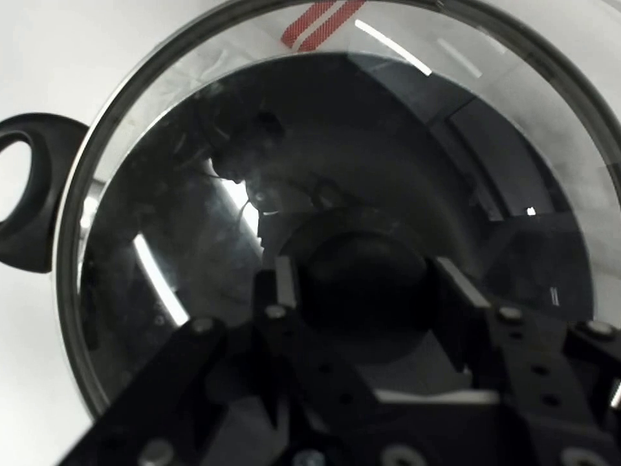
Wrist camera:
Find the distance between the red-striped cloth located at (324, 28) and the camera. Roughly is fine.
325 mm
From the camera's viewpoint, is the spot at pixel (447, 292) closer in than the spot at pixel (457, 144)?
Yes
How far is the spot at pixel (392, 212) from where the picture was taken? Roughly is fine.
209 mm
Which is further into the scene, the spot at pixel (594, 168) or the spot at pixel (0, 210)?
The spot at pixel (0, 210)
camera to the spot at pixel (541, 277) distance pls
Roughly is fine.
210 mm
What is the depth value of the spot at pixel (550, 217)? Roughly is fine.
212 mm
